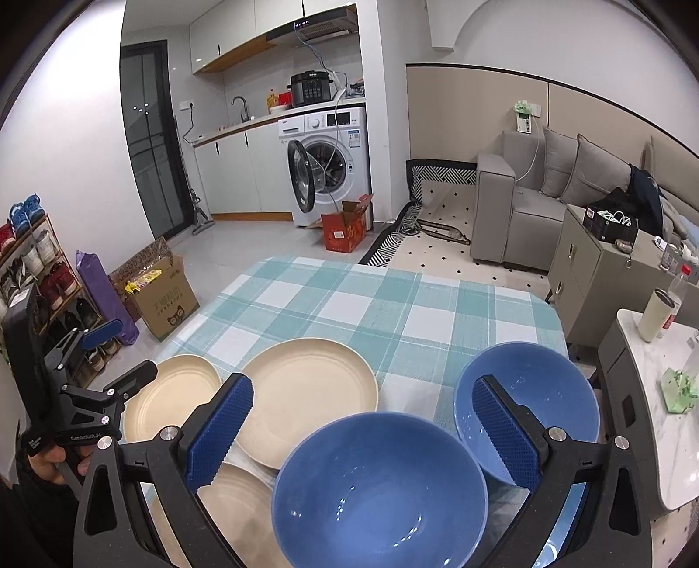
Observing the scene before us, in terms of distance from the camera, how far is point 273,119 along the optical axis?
4.964ft

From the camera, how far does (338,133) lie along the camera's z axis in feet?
4.479

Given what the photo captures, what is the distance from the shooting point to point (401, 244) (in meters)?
1.581

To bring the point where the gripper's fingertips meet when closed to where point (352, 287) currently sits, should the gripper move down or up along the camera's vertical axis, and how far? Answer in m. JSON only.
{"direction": "up", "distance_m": 0.065}

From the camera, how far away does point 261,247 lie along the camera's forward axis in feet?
5.784

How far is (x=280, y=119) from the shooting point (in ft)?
4.711

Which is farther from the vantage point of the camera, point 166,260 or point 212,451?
point 166,260

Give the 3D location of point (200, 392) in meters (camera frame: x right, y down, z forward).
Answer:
(-0.242, 0.134, 0.332)

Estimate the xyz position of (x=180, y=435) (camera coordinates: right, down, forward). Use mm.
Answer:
(-57, 42, 62)

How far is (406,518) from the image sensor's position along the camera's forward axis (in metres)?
0.192

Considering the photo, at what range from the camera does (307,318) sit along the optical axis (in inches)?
18.04

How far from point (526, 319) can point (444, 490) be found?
1.107 ft

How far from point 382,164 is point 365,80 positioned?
549 mm

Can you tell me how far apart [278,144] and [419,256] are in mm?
1286

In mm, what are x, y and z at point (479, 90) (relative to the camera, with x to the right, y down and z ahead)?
(810, -1467, 1278)

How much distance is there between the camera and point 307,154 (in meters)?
1.333

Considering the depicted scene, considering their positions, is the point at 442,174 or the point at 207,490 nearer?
the point at 207,490

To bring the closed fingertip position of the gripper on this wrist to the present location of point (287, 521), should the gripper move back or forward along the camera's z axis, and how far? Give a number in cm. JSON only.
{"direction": "forward", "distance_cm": 2.7}

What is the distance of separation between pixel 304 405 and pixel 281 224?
1976 millimetres

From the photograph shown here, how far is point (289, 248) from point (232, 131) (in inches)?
48.05

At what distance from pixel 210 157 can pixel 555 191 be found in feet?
9.088

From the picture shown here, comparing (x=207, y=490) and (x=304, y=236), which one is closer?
(x=207, y=490)

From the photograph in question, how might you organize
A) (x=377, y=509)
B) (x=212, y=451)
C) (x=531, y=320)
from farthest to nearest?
(x=531, y=320) → (x=377, y=509) → (x=212, y=451)

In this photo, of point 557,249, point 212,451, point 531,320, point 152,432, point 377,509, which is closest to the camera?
point 212,451

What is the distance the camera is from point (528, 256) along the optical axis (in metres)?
1.202

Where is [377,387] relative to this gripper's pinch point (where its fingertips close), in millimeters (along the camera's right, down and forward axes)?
(16, 65, 179)

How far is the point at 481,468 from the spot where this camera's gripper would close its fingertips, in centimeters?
14.3
